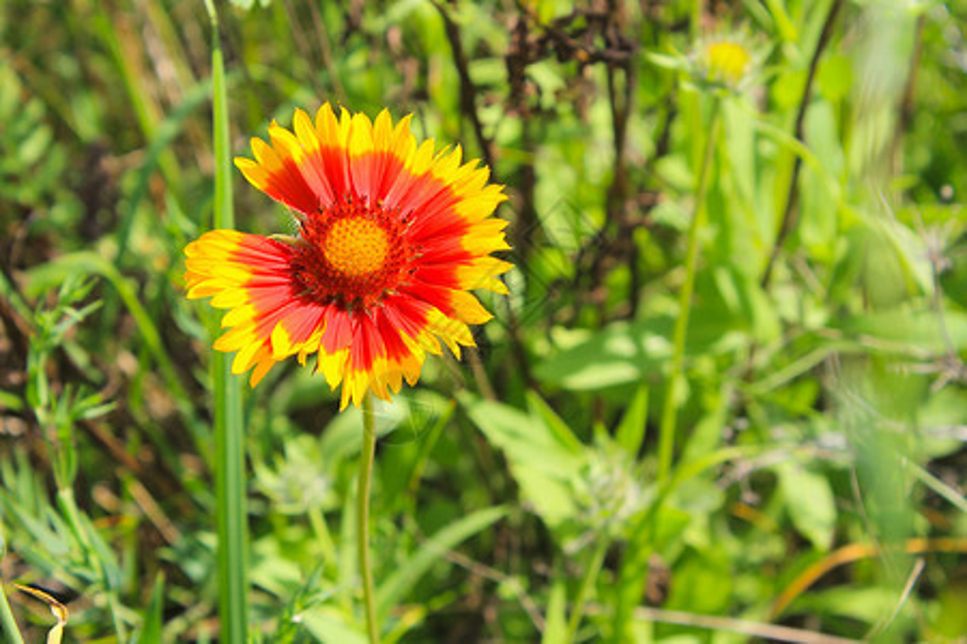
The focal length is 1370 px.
Q1. Determine the physical width of the orange flower disc.
A1. 2.6 in

Q2. Any idea how wide the yellow flower center at <355, 245> is?
A2. 0.6 in

Q3. What's the minimum gripper opening that fits around the green leaf at <531, 456>?
A3. 0.6 in

Q4. What's the camera depth reading for the yellow flower center at <355, 245>?
A4. 11.7 in

